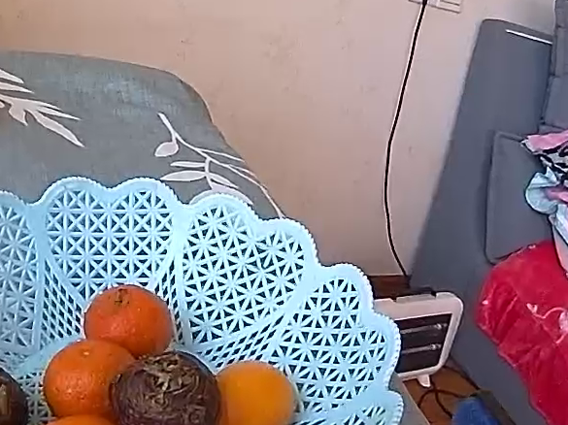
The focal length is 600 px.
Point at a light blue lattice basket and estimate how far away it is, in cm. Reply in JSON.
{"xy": [0, 281], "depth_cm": 27.9}
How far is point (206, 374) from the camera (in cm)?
20.6
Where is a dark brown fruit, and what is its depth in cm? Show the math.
Pixel: (167, 395)
Endpoints: (115, 416), (217, 390)
Apparent span = √((217 − 115)² + (416 − 390)²) = 105 px
Real span ≈ 3.6 cm
Depth = focal length × real span ÷ apparent span = 600 × 3.6 ÷ 105 = 20.6 cm
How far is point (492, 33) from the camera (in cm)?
138.9
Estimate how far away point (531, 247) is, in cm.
132.5
